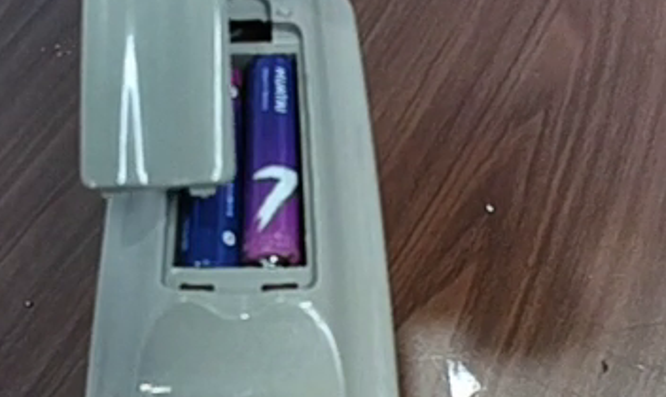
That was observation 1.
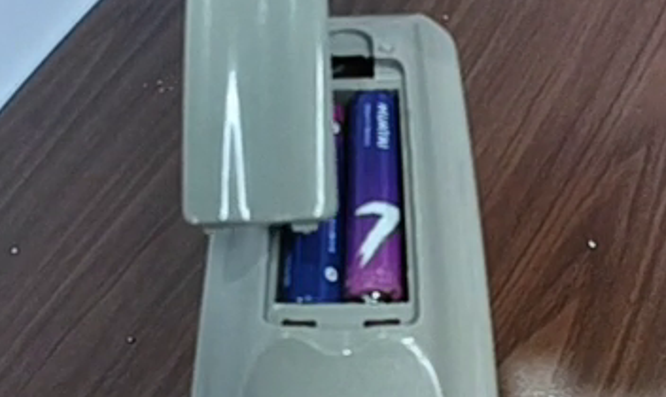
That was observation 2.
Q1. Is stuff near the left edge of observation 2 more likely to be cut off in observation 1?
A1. yes

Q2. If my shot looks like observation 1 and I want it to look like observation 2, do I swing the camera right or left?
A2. left

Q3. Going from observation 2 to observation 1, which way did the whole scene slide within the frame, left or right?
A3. left

